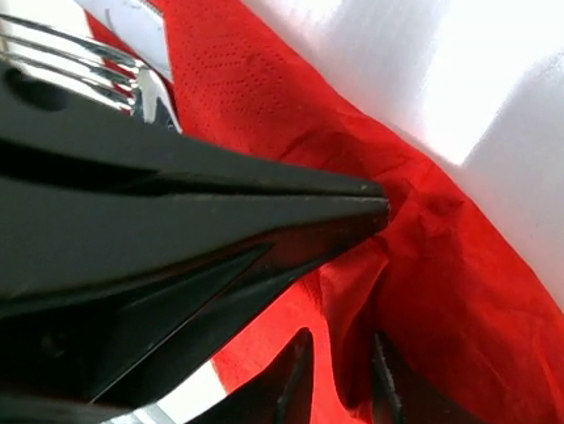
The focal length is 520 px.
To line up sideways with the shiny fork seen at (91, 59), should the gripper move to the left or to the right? left
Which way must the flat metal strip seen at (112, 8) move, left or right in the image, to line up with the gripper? right
